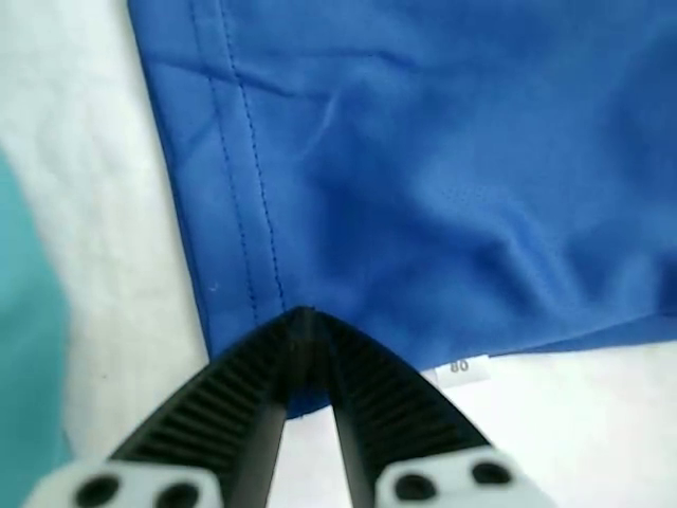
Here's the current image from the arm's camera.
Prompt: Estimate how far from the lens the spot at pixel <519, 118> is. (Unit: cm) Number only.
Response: 12.2

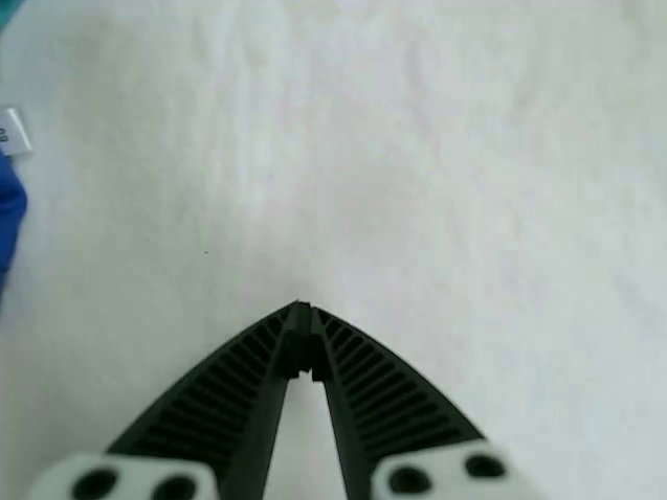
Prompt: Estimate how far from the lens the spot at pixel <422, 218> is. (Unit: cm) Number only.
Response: 13.3

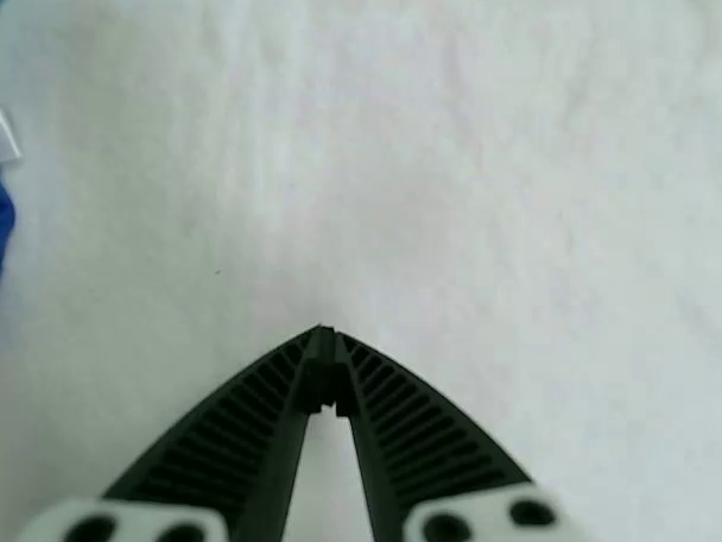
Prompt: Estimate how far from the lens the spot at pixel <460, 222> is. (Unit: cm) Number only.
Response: 13.3

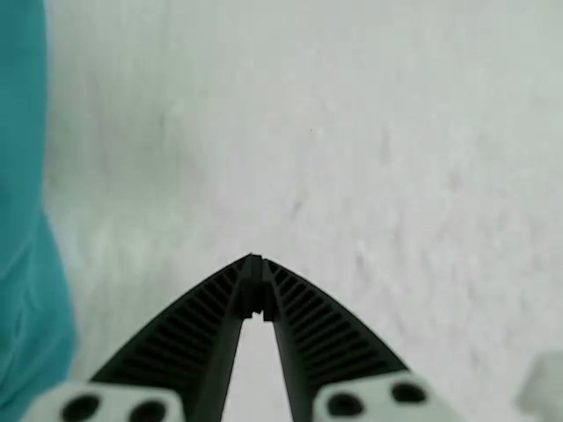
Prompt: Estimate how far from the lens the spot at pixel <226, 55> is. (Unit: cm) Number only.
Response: 16.5

